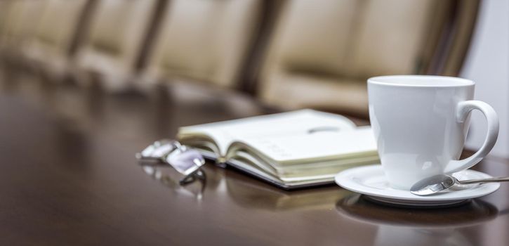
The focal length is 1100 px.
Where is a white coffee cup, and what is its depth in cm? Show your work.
Pixel: (424, 126)
Edges: (371, 121), (497, 130)
Apparent size = sqrt((497 - 371)**2 + (130 - 121)**2) = 126 px
Real size ~ 11.9 cm
Depth = focal length * real size / apparent size = 1100 * 11.9 / 126 = 103.9 cm
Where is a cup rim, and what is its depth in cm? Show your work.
Pixel: (417, 78)
Edges: (368, 79), (474, 82)
Apparent size = sqrt((474 - 368)**2 + (82 - 79)**2) = 106 px
Real size ~ 10.4 cm
Depth = focal length * real size / apparent size = 1100 * 10.4 / 106 = 107.9 cm
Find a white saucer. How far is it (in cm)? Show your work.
Pixel: (391, 195)
Edges: (336, 183), (498, 188)
Apparent size = sqrt((498 - 336)**2 + (188 - 183)**2) = 162 px
Real size ~ 15.2 cm
Depth = focal length * real size / apparent size = 1100 * 15.2 / 162 = 103.2 cm
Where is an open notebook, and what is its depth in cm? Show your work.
Pixel: (286, 146)
Edges: (178, 139), (376, 152)
Apparent size = sqrt((376 - 178)**2 + (152 - 139)**2) = 198 px
Real size ~ 21.7 cm
Depth = focal length * real size / apparent size = 1100 * 21.7 / 198 = 120.6 cm
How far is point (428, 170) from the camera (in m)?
1.04
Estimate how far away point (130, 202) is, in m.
1.04
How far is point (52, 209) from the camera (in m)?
1.03
